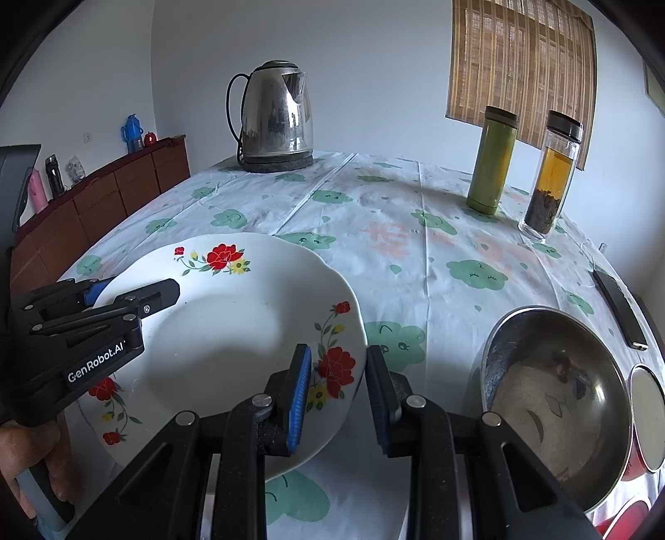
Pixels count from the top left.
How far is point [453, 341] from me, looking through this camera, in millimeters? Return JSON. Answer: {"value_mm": 174}
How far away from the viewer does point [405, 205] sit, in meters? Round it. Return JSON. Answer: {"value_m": 0.35}
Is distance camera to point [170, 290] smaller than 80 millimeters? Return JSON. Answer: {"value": false}
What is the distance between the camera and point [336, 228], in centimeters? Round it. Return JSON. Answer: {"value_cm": 29}
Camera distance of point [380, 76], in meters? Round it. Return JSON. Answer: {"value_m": 1.18}
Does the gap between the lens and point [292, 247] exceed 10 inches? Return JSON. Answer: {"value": false}
